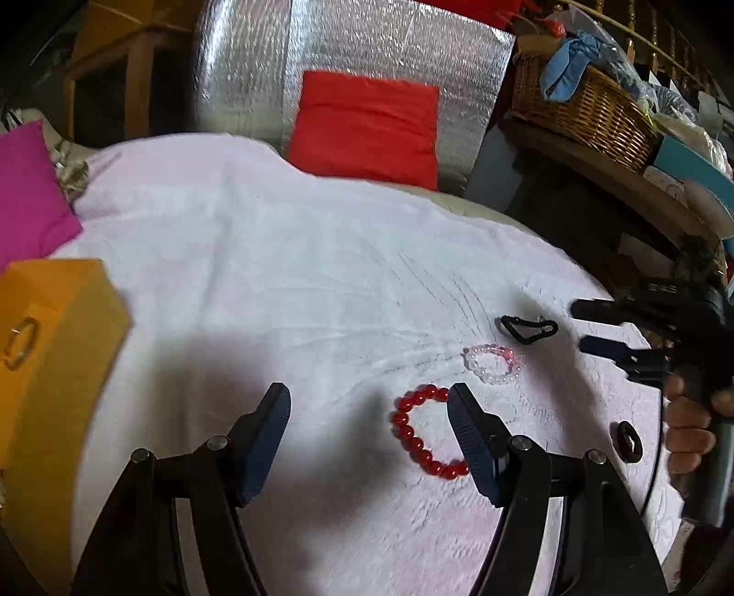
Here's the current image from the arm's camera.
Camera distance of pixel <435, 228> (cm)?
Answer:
37.9
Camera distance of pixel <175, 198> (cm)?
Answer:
34.3
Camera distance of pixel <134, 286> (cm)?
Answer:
19.9
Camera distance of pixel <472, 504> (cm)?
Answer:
12.6
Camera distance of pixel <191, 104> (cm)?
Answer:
59.0
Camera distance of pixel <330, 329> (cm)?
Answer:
20.5
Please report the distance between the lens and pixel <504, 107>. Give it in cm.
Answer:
64.6
